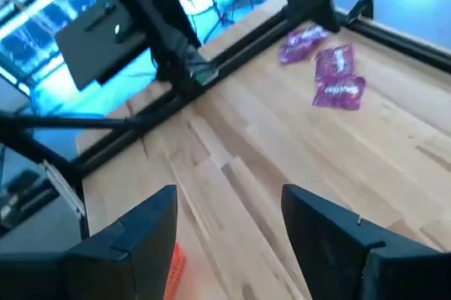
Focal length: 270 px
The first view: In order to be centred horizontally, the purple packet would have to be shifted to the left.
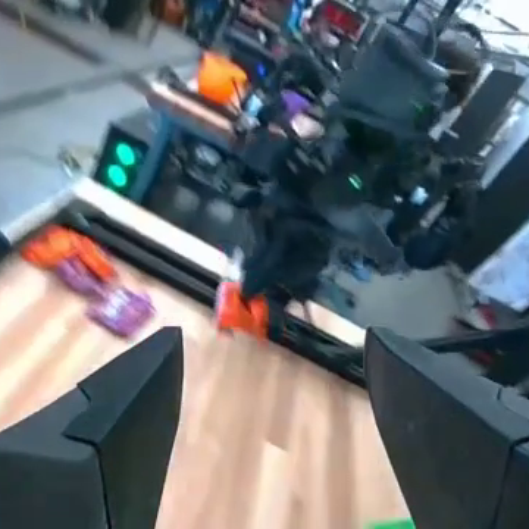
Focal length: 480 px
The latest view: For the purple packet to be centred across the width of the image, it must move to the right.
